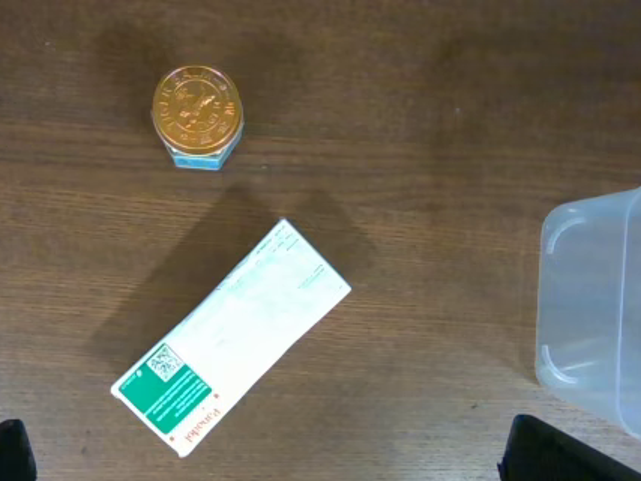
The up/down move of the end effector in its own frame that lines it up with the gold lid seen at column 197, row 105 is 4.3 centimeters up.
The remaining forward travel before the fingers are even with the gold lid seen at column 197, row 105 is 15.7 centimeters.
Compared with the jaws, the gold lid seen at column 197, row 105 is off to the left.
